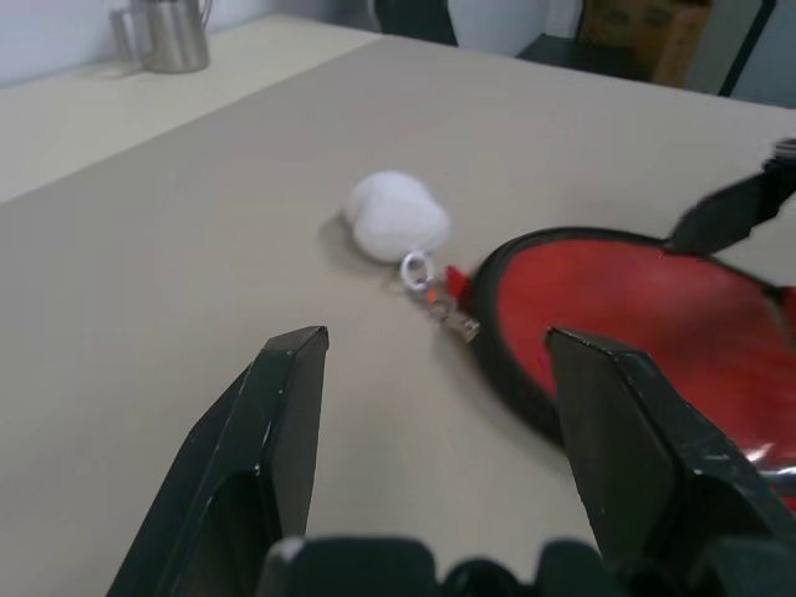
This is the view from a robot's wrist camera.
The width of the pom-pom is 5 cm.
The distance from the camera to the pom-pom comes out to 27 cm.
